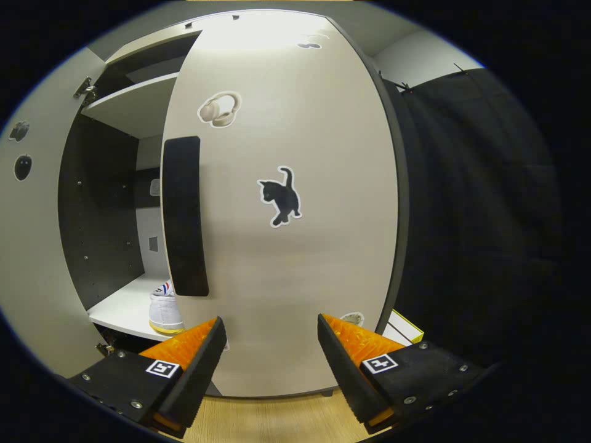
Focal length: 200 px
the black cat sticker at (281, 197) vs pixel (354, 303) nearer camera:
the black cat sticker at (281, 197)
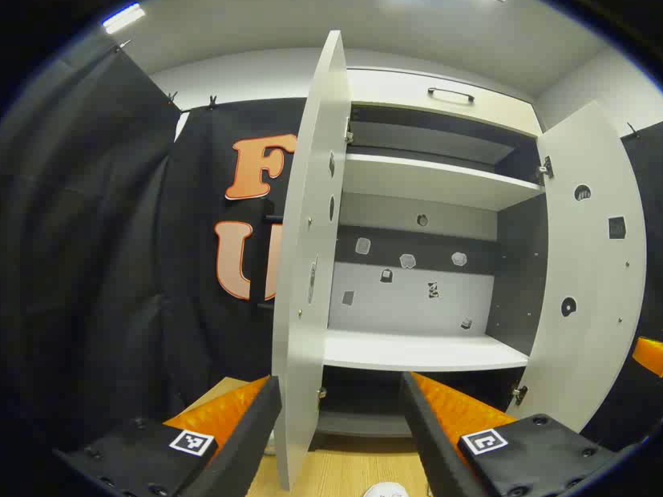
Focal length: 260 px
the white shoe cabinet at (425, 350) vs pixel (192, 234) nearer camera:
the white shoe cabinet at (425, 350)
